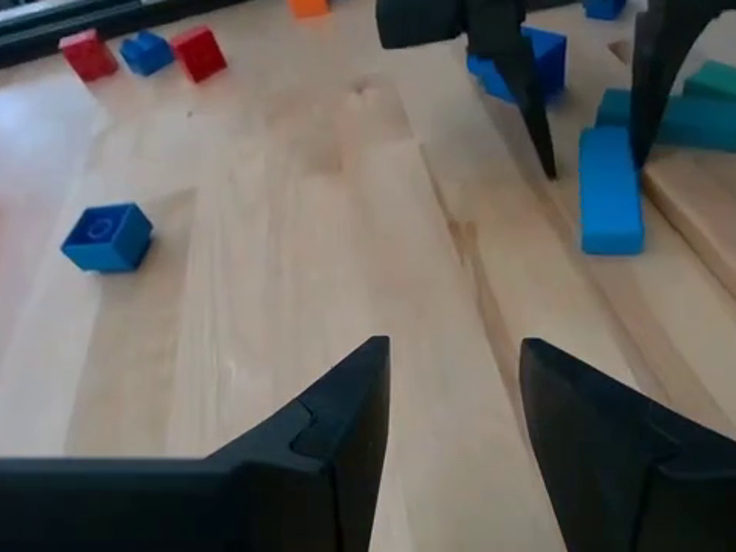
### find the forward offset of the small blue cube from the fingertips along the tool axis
6.3 inches

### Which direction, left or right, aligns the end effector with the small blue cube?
Left

